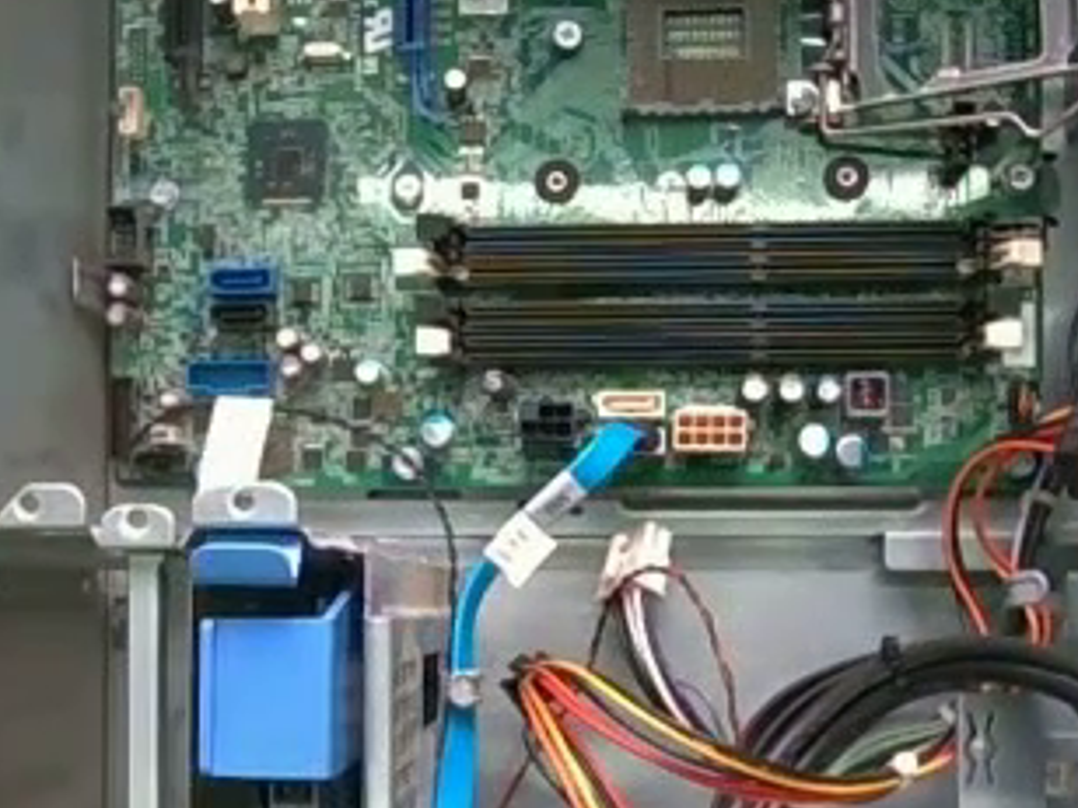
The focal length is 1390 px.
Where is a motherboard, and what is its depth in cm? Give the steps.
Pixel: (586, 71)
Edge pixels: (113, 111), (1072, 111)
Span in pixels = 1072 - 113 = 959 px
Actual span ≈ 24.5 cm
Depth = focal length * actual span / span in pixels = 1390 * 24.5 / 959 = 35.5 cm
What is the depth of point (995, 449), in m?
0.330
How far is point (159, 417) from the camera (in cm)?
36.8
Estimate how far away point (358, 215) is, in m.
0.366
